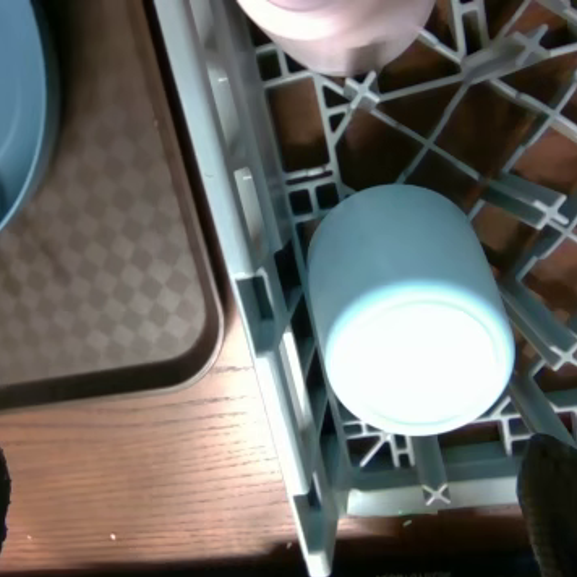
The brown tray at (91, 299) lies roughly 243 millimeters from the fingertips.
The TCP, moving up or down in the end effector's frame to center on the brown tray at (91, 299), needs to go 65 millimeters down.
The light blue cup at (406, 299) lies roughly 101 millimeters from the fingertips.
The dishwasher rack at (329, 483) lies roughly 182 millimeters from the fingertips.
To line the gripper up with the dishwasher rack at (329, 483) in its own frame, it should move 38 millimeters right and 126 millimeters down.
